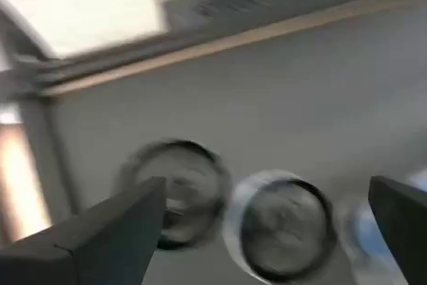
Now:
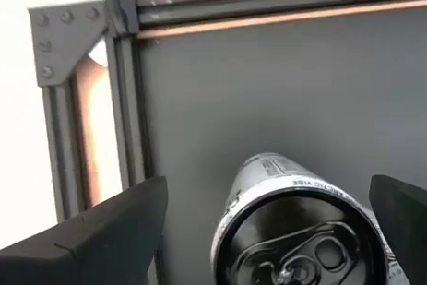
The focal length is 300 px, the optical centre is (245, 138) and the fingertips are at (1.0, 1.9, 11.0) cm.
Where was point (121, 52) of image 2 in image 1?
[27, 110]
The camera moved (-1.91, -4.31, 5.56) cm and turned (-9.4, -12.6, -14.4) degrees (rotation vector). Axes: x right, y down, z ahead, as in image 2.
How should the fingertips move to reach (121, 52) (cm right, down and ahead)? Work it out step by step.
Match in image 1: (27, 110)
Lens distortion: small
Corrected for the turn = (27, 110) rotated by (9.4, 12.6, 14.4) degrees = (126, 24)
Shift in y = 24 - 52 = -28 px
Pixels from centre = 24 - 138 = -114 px
Depth = (focal length · move down - pixels from centre · move ahead) / shift = (300 · (-4.31) - (-114) · 5.56) / (-28) = (-1293 - (-633.84)) / (-28) = -659.16 / (-28) = 23.5 cm
Right of the camera = (x - centre x) · depth / focal length = (121 - 245) · 23.5 / 300 = -9.7 cm
Down from the camera = (y - centre y) · depth / focal length = (52 - 138) · 23.5 / 300 = -6.7 cm
From the fingertips = (right, down, depth) - fingertips = (-9.7, -6.7, 23.5) - (1.0, 1.9, 11.0) = (-10.7, -8.6, 12.5) cm
Is that point where the fingertips would close? no
